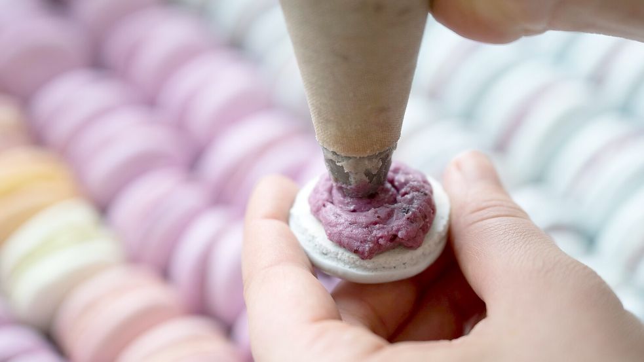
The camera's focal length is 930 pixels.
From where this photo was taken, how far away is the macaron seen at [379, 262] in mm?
263 mm
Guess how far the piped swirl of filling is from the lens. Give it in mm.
268 mm
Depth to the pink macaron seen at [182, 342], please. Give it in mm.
344 mm
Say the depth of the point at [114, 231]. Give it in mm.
404 mm
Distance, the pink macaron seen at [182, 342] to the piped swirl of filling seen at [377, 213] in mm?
114 mm
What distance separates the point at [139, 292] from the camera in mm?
362 mm
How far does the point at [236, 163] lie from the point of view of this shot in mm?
407 mm
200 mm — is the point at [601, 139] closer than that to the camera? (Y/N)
N
